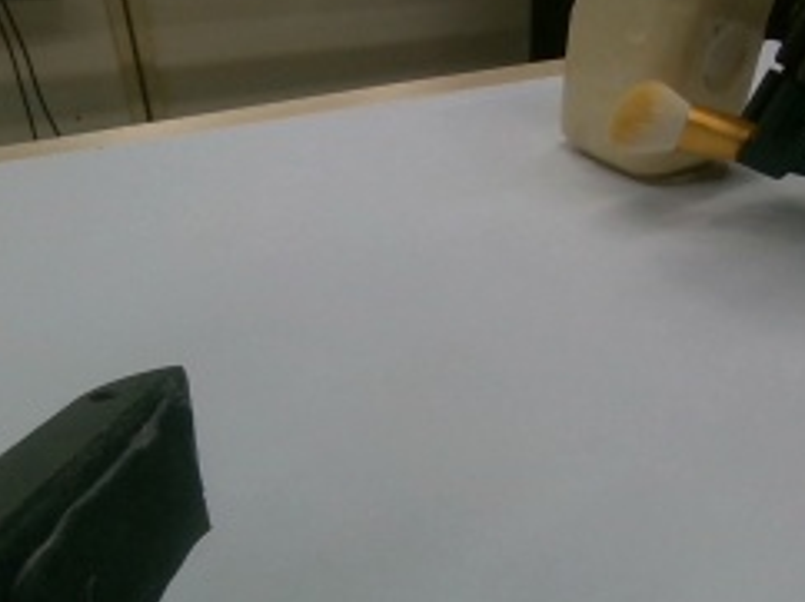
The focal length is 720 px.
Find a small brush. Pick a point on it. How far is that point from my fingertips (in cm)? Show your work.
Where the fingertips would meet: pixel (524, 394), depth ≈ 11.4 cm
Small brush: pixel (660, 124), depth ≈ 34.0 cm
Ahead = object depth − fingertip depth = 34.0 − 11.4 = 22.6 cm
Right of the fingertips ≈ 8.3 cm
Down from the fingertips ≈ -11.2 cm
Straight-line distance = √(ahead² + right² + down²) = √(22.6² + 8.3² + (-11.2)²) = 26.6 cm
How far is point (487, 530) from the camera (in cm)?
19.4
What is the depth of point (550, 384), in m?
0.246
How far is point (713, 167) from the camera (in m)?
0.409
